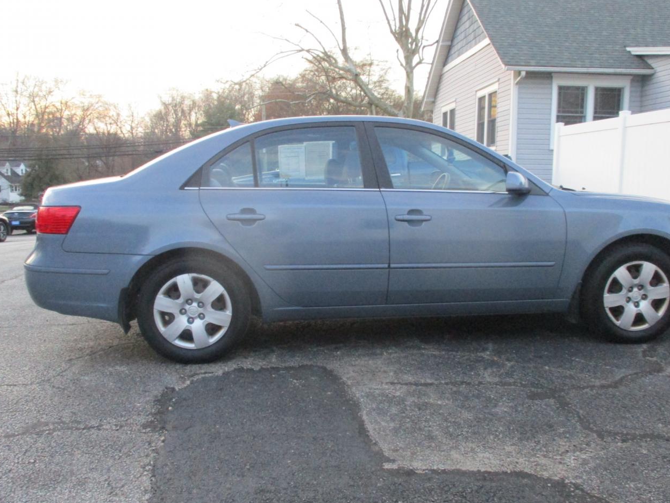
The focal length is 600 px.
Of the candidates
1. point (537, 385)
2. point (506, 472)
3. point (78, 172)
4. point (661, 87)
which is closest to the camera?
point (506, 472)

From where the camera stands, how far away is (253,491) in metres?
2.41

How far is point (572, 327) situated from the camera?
4725 mm

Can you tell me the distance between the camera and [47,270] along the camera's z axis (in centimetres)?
382

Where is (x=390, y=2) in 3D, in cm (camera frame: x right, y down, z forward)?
(237, -1062, 2566)

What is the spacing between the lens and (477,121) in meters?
16.8

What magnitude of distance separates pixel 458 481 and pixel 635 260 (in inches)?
97.9

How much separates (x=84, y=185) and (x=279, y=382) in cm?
179

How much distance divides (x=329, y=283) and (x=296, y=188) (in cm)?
67

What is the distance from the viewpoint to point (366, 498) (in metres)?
2.35

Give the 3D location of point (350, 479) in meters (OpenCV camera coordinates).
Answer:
(0.07, 0.94, 2.49)

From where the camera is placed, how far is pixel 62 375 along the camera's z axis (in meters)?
3.81

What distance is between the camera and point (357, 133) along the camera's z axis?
4149 millimetres

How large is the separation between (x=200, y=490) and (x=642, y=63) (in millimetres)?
14919

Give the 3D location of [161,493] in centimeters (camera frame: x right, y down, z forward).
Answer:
(-69, 96, 241)

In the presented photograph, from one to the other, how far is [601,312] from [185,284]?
2818mm

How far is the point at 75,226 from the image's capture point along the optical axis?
12.4 ft

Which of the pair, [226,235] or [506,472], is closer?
[506,472]

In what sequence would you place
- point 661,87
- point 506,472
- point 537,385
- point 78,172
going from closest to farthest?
point 506,472 < point 537,385 < point 661,87 < point 78,172

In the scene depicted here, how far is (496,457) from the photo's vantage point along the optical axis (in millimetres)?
2653

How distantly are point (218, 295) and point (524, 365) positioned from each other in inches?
78.7

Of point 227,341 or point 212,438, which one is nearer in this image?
point 212,438
